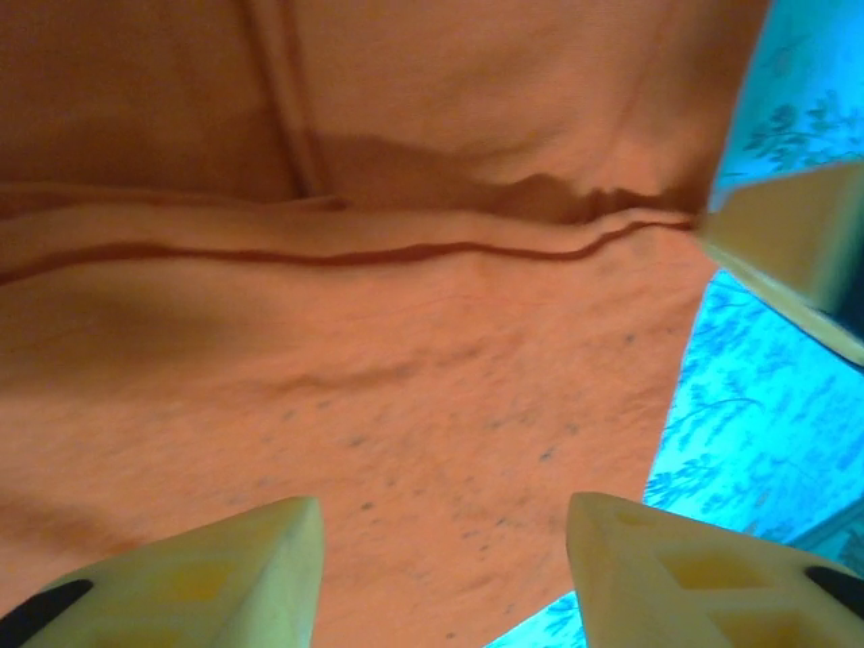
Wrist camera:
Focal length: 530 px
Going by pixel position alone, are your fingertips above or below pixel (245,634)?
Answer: Above.
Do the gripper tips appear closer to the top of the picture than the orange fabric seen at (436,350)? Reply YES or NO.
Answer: NO.
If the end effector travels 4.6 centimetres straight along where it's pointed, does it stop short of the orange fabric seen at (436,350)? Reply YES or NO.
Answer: YES.
